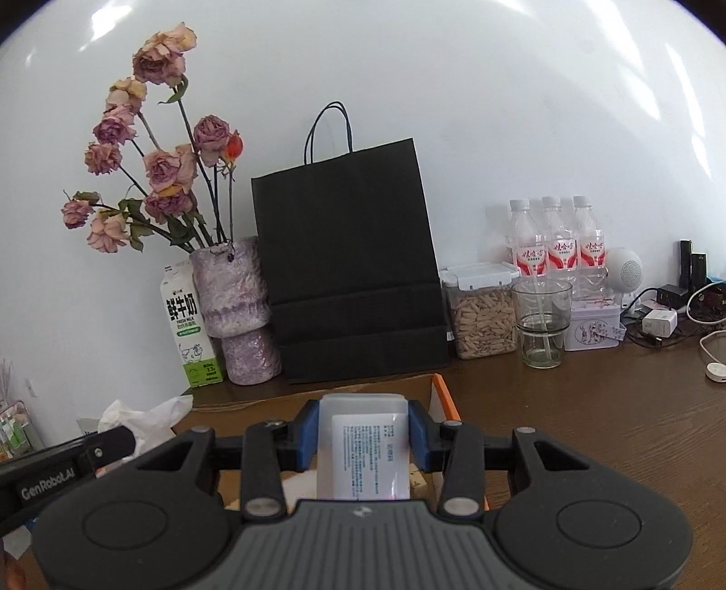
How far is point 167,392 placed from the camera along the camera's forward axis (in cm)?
74.1

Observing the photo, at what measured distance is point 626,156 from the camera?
0.437 metres

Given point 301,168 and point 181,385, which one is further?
point 181,385

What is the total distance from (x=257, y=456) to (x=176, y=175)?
444 millimetres

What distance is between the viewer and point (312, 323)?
0.505 meters

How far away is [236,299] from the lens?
0.504m

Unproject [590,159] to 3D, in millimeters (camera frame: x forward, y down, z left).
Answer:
(457, -305, -413)

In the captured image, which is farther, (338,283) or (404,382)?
(338,283)

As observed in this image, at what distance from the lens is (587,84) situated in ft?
1.334

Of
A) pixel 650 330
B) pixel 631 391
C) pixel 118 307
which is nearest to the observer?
pixel 631 391

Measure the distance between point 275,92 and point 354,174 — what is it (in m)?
0.268

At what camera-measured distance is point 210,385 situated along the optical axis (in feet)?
1.930

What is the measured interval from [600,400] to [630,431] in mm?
66

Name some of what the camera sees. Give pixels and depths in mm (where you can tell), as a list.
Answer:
- glass (542, 322)
- white labelled packet (363, 449): 117 mm

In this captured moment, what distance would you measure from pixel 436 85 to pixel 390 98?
0.084 meters

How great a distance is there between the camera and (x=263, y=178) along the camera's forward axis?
18.21 inches

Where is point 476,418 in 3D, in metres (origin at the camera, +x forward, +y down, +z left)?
(0.349, 0.101, -0.124)

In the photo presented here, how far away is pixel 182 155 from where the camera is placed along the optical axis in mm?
372
